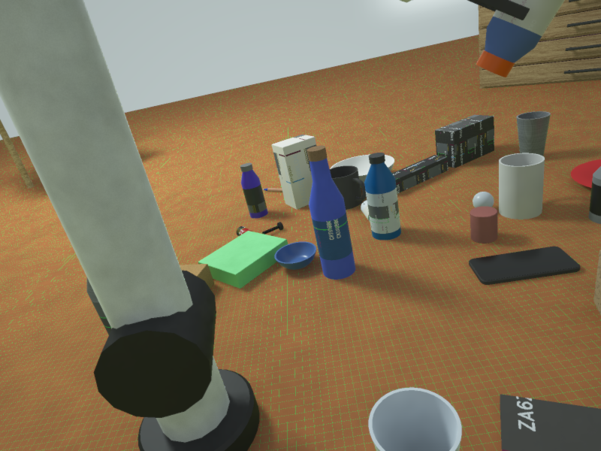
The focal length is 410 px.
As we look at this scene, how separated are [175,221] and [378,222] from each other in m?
0.62

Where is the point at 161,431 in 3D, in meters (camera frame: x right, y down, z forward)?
(-0.155, 0.229, 0.453)

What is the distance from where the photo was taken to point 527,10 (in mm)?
328

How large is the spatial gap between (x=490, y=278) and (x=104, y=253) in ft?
1.76

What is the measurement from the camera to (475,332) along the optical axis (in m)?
0.54

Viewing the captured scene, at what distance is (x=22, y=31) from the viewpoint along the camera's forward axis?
0.883 ft

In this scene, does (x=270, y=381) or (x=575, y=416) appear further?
(x=270, y=381)

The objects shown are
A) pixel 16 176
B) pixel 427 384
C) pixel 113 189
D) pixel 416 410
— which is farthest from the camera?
pixel 16 176

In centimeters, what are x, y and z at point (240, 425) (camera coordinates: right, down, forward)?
(-6.4, 21.6, 43.8)

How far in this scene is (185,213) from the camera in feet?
3.94

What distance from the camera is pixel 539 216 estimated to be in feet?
2.53

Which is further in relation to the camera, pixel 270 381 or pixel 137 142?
pixel 137 142

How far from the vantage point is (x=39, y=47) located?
0.28 m

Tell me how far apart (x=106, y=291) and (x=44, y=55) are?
0.19m

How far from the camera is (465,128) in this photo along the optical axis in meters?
1.06

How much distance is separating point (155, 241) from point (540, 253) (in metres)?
0.59

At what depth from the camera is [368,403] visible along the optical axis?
1.550ft

